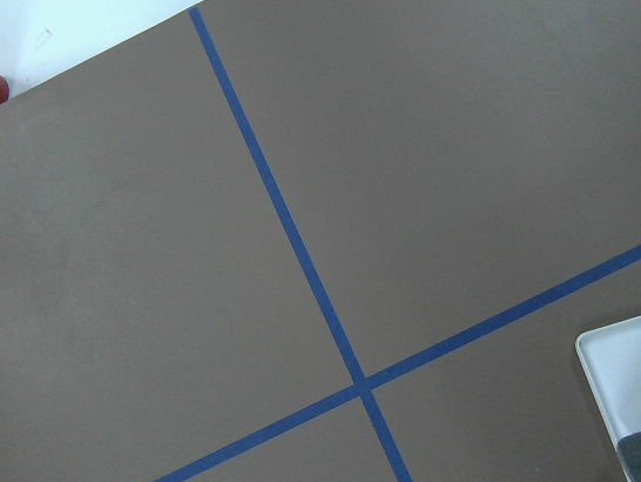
Measure the straight-line distance from the spot at <174, 368> to the spot at <11, 363>.
a) 4.2 cm
b) 2.2 cm
c) 15.1 cm
d) 8.0 cm
c)
camera to the spot at <371, 480> distance pls
a) 41.2 cm
b) 65.8 cm
a)
Looking at this photo, what's the depth of the spot at <45, 368>?
a) 102.9 cm
b) 48.0 cm
b)
the spot at <206, 18> vs the spot at <413, 312>, which is further away
a) the spot at <206, 18>
b) the spot at <413, 312>
a)
